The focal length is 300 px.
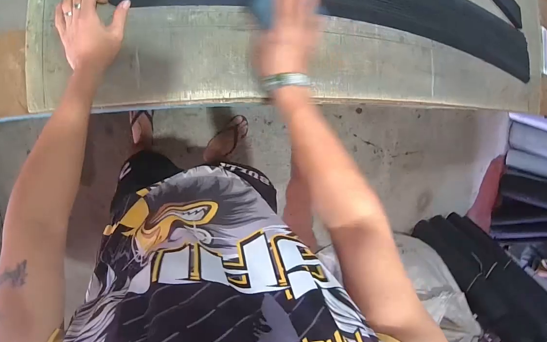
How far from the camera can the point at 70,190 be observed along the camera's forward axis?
0.961 feet

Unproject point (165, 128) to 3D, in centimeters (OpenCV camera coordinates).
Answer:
(-46.1, -18.0, 121.4)

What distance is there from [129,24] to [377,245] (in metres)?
0.47

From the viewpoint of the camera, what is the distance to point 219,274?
245 millimetres

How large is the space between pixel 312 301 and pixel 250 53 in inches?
14.89

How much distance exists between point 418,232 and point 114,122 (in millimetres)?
1983

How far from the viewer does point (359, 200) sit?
375mm

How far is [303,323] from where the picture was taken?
0.710ft

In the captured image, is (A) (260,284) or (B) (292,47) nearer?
(A) (260,284)

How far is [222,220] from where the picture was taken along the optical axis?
13.05 inches

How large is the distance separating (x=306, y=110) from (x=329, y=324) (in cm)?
29.2

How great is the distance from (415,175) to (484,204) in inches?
36.36

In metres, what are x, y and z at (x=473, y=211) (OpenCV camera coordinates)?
(1.607, 0.353, 1.980)

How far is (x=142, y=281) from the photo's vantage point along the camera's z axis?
226mm

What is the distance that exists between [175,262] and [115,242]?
6.82 inches

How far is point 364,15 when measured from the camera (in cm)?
48.5

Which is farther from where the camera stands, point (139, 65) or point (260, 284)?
point (139, 65)

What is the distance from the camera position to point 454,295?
3.821ft

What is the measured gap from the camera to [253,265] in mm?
273

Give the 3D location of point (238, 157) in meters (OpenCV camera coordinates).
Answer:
(-0.158, -0.062, 1.327)

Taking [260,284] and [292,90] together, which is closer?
[260,284]
